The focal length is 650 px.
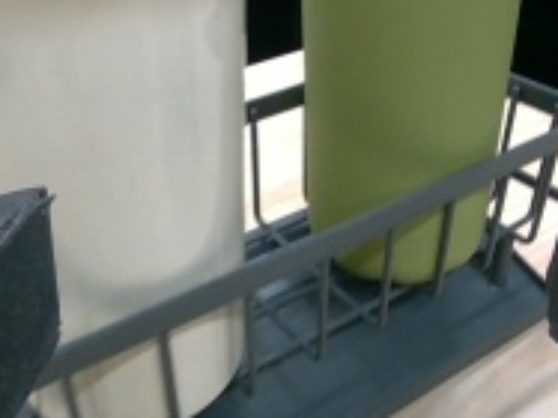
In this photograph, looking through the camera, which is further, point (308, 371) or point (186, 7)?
point (308, 371)

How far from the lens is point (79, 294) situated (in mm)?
163

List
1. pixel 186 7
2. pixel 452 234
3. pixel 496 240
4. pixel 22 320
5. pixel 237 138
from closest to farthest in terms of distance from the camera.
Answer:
1. pixel 22 320
2. pixel 186 7
3. pixel 237 138
4. pixel 452 234
5. pixel 496 240

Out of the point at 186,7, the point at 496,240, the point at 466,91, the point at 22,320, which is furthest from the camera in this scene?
the point at 496,240

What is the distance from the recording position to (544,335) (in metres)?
0.295

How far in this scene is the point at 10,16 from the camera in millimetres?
121

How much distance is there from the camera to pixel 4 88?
0.132 m

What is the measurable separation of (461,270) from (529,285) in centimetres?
3.2

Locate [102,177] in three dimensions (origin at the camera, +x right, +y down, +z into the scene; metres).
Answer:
(-0.040, -0.007, 0.145)

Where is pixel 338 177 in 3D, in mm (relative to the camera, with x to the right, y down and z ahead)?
(21, -11, 227)

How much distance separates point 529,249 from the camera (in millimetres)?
345

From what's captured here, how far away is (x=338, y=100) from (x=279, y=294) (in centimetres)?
9.5

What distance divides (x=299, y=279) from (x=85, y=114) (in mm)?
157

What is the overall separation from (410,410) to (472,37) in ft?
0.490

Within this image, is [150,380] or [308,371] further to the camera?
[308,371]

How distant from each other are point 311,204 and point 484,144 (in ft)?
0.220

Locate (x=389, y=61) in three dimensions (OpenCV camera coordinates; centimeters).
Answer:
(3.3, -4.5, 19.5)

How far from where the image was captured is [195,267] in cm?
17.3

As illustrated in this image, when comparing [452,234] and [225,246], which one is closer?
[225,246]

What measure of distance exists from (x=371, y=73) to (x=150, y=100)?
85 millimetres

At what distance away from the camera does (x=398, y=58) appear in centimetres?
19.4

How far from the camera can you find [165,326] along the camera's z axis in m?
0.167

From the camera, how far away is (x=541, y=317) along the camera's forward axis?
29.8 centimetres
